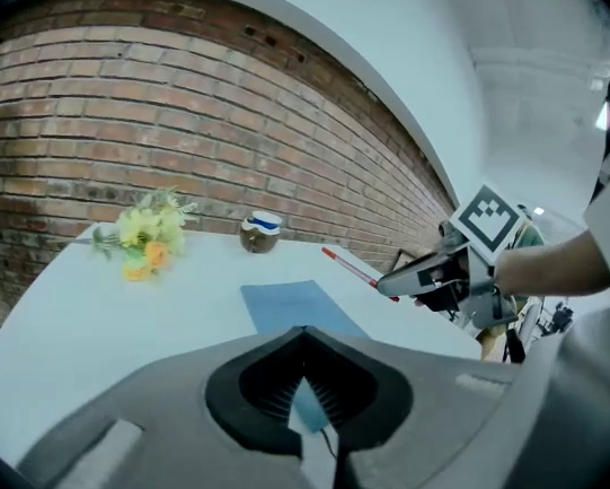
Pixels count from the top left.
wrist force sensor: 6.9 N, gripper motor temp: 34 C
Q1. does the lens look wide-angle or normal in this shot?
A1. Wide-angle, with strong fisheye distortion

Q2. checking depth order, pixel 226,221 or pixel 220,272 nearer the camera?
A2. That would be pixel 220,272.

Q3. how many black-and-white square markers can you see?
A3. One marker

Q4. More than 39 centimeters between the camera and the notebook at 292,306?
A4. No

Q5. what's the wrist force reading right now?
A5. The wrist force sensor reads 6.9 N.

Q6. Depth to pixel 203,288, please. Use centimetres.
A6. Roughly 23.5 centimeters.

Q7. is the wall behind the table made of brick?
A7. Yes, the wall behind the table is brick.

